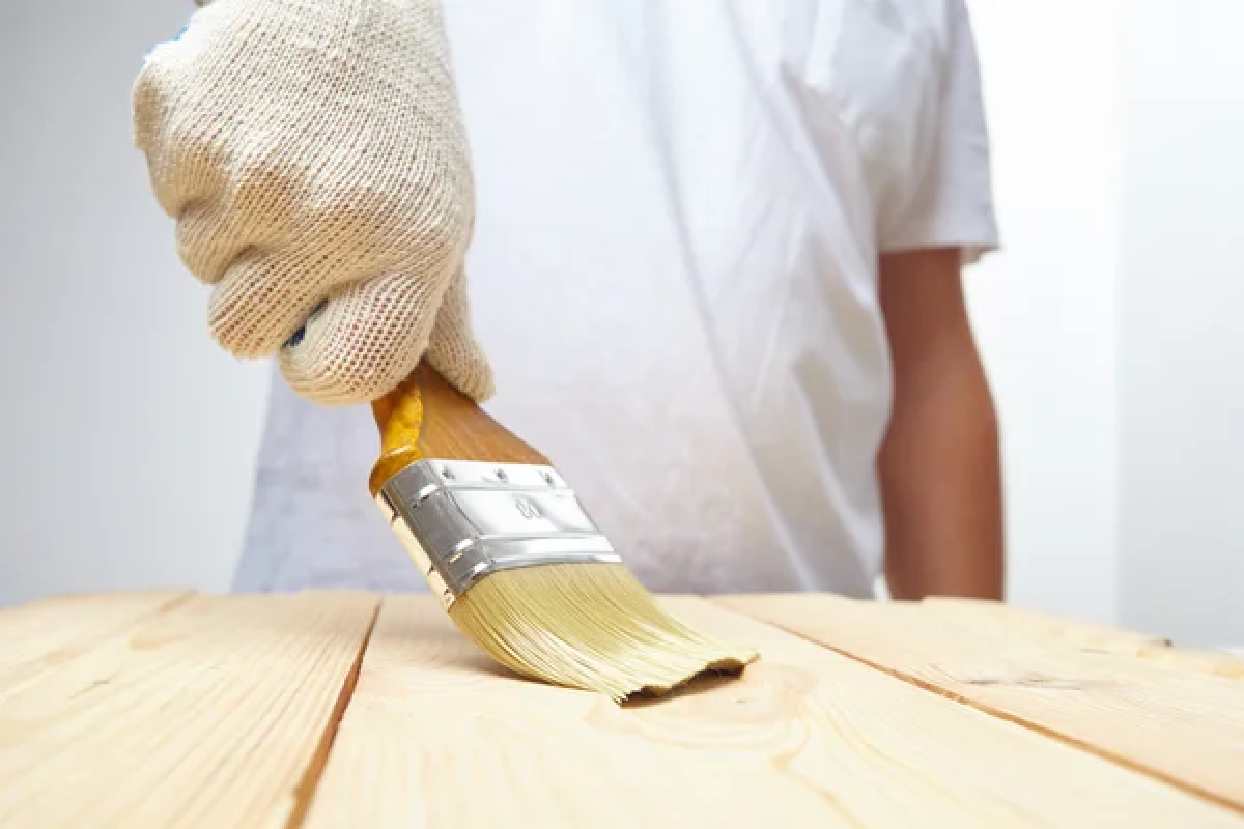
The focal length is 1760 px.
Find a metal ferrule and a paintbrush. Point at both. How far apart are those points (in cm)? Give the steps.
Metal ferrule: at (488, 521), depth ≈ 51.5 cm
Paintbrush: at (523, 552), depth ≈ 51.6 cm
Offset across the image ≈ 1.4 cm
Depth offset = 51.6 − 51.5 = 0.1 cm
Distance = √(offset across the image² + depth offset²) = √(1.4² + 0.1²) = 1.4 cm
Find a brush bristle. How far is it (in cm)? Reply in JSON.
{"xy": [587, 631], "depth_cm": 49.9}
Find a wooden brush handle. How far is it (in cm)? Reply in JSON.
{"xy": [438, 427], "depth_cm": 54.6}
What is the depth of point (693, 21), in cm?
77.6
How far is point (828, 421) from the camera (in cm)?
80.3
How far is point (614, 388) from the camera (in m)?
0.756
